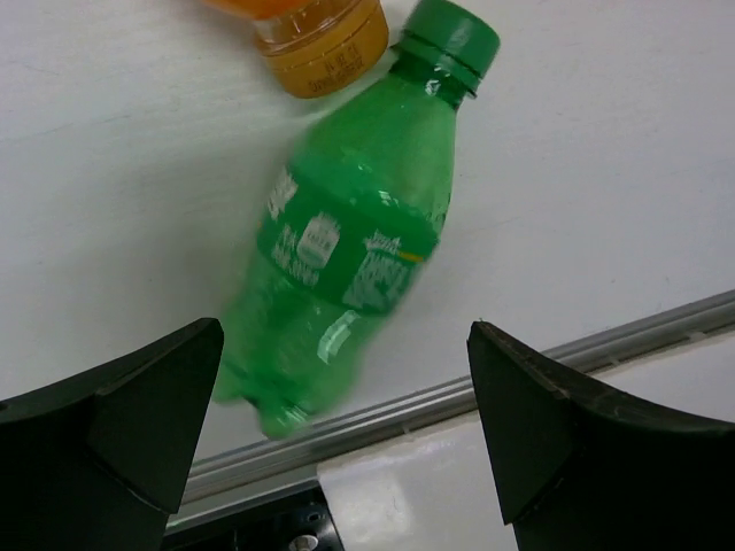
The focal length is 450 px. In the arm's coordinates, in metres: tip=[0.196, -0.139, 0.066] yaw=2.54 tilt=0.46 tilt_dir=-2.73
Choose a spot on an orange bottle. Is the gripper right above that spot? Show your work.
Orange bottle: at (317, 45)
Spot straight below the gripper: (341, 326)
Offset right in the picture ≈ -0.001 m
Offset up in the picture ≈ 0.084 m
Picture right, in the arm's axes = (cos(yaw), sin(yaw)) = (cos(2.54), sin(2.54)) = (-0.824, 0.566)
Picture up, in the arm's axes = (-sin(yaw), cos(yaw)) = (-0.566, -0.824)
Move = offset right × picture right + offset up × picture up = -0.001 × (-0.824, 0.566) + 0.084 × (-0.566, -0.824) = (-0.047, -0.070) m
Goal = tip + move = (0.196, -0.139) + (-0.047, -0.070) = (0.149, -0.209) m
Length of the move = √((-0.047)² + (-0.070)²) = 0.084 m
Lined up (within 0.02 m)? 0.084 ≥ 0.02, so no
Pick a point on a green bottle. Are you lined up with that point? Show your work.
Green bottle: at (353, 220)
Spot straight below the gripper: (341, 326)
Offset right in the picture ≈ 0.004 m
Offset up in the picture ≈ 0.038 m
Picture right, in the arm's axes = (cos(yaw), sin(yaw)) = (cos(2.54), sin(2.54)) = (-0.824, 0.566)
Picture up, in the arm's axes = (-sin(yaw), cos(yaw)) = (-0.566, -0.824)
Move = offset right × picture right + offset up × picture up = 0.004 × (-0.824, 0.566) + 0.038 × (-0.566, -0.824) = (-0.025, -0.029) m
Goal = tip + move = (0.196, -0.139) + (-0.025, -0.029) = (0.171, -0.168) m
Length of the move = √((-0.025)² + (-0.029)²) = 0.038 m
Lined up (within 0.02 m)? 0.038 ≥ 0.02, so no
